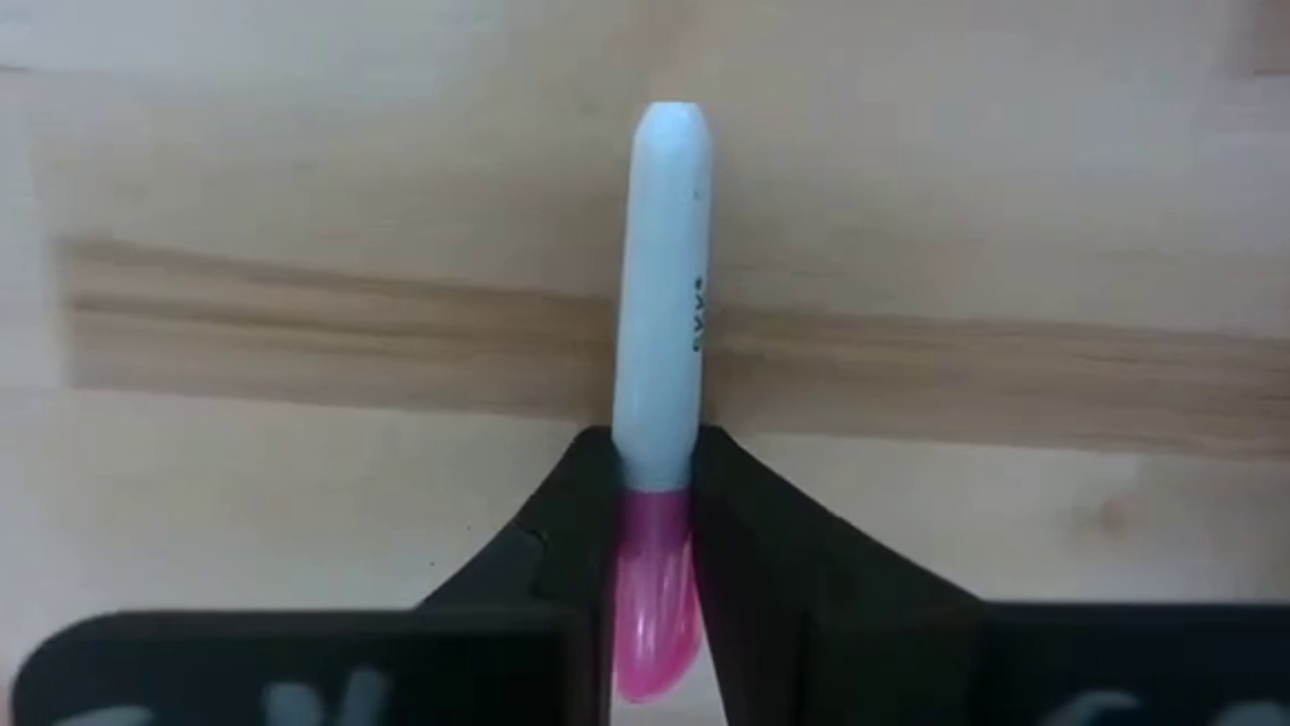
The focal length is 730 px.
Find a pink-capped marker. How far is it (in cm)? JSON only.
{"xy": [669, 194], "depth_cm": 9.3}
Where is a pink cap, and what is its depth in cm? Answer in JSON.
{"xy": [658, 606], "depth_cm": 10.2}
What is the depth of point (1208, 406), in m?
0.112
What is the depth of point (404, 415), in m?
0.110
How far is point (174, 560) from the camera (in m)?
0.116
